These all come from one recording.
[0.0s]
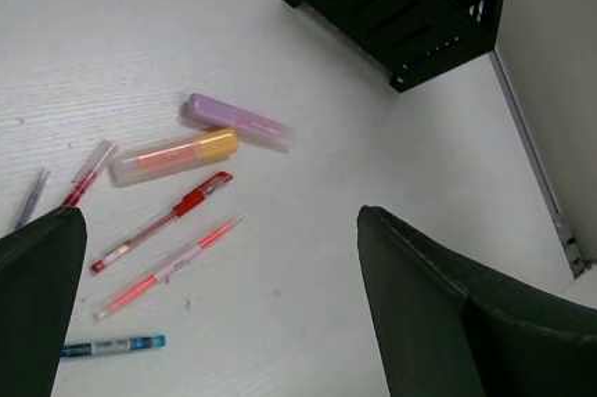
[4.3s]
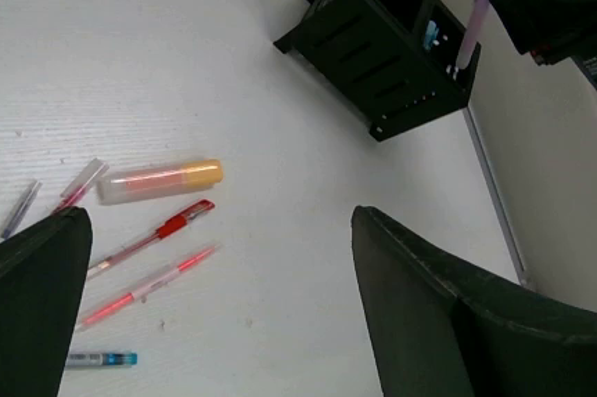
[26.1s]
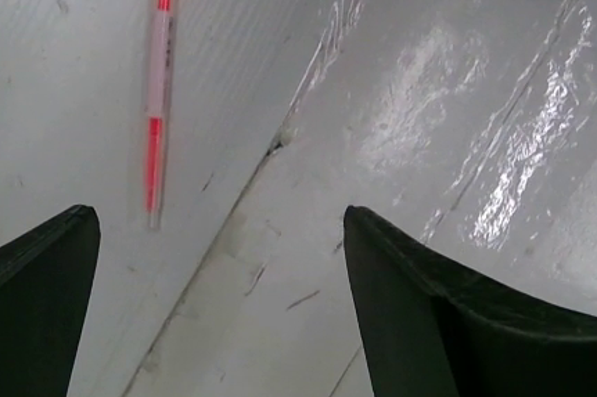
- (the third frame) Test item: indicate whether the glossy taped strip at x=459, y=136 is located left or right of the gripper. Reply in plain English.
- The side of the gripper that the glossy taped strip at x=459, y=136 is on is the right.
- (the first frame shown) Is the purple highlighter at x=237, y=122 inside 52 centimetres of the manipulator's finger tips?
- yes
